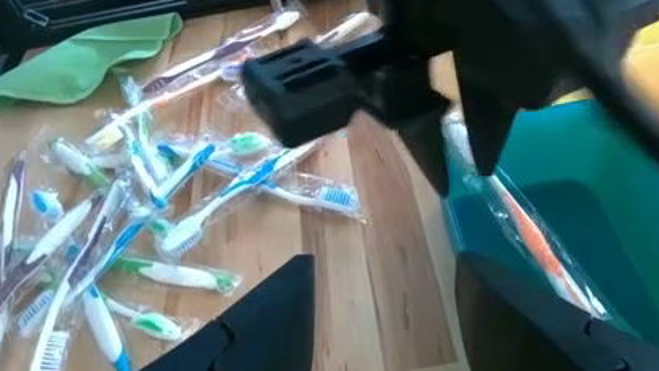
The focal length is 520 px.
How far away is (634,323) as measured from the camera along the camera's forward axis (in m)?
0.295

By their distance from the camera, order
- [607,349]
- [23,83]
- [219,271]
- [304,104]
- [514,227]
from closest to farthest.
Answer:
[607,349] → [304,104] → [514,227] → [219,271] → [23,83]

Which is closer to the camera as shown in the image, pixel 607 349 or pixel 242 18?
pixel 607 349

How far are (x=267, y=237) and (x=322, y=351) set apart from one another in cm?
9.7

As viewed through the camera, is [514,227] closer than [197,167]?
Yes

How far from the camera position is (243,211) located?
0.399 metres

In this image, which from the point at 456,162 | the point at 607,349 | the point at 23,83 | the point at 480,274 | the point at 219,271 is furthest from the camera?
the point at 23,83

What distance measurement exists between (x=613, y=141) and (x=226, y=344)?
0.336 m

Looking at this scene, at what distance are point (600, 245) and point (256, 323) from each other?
1.052ft

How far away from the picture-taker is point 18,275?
0.368 metres

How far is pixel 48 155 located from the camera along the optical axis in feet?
1.538

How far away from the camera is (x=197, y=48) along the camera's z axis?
0.563 metres

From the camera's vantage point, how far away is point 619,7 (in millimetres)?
149

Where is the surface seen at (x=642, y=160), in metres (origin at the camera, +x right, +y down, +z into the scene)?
(0.190, -0.015, 0.307)

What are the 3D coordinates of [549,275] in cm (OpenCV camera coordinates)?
(12.5, 5.1, 29.0)

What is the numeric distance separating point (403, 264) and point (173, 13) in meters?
0.423

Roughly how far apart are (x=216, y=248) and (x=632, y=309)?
275mm

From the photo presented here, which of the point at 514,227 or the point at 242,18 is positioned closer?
the point at 514,227

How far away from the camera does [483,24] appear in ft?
0.568

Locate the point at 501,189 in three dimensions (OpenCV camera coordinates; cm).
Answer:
(10.3, 0.2, 30.6)

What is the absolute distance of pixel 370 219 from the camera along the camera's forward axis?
1.238 feet

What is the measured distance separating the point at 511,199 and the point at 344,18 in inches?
12.77

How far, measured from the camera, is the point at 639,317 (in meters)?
0.297
